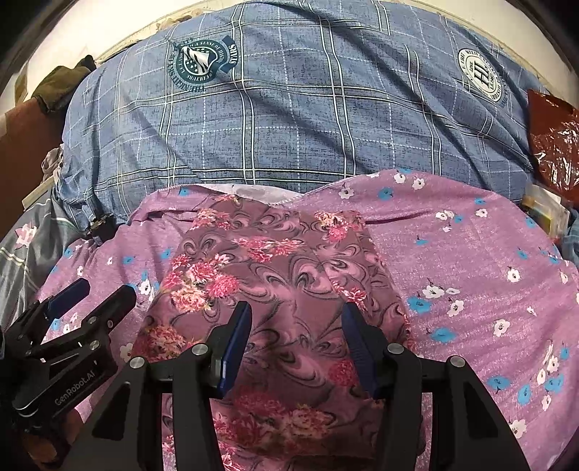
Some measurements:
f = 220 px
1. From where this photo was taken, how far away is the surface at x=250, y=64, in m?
0.27m.
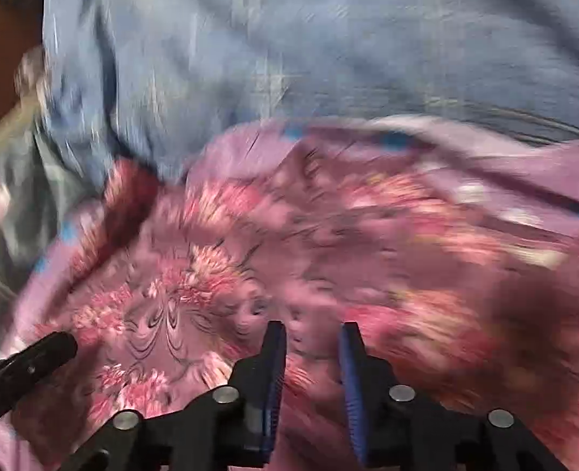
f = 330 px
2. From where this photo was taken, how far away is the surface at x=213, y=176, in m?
0.27m.
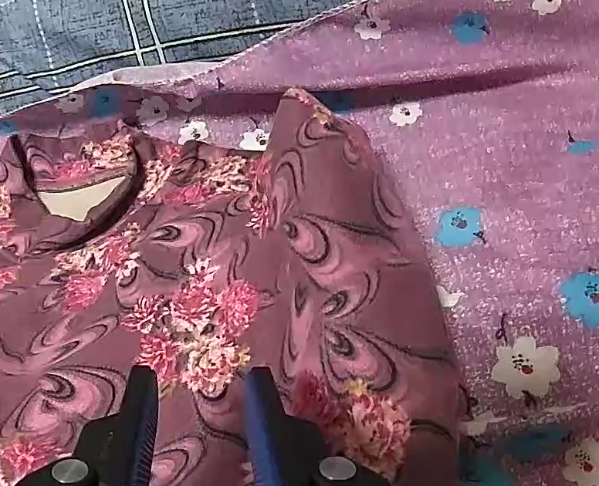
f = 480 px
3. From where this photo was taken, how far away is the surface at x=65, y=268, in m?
0.22m.
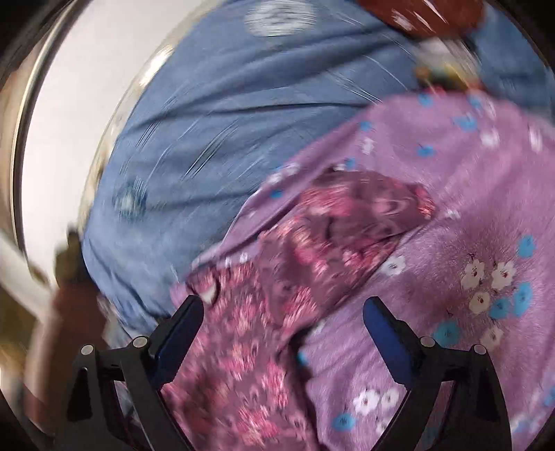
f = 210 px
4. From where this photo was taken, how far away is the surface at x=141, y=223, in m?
0.45m.
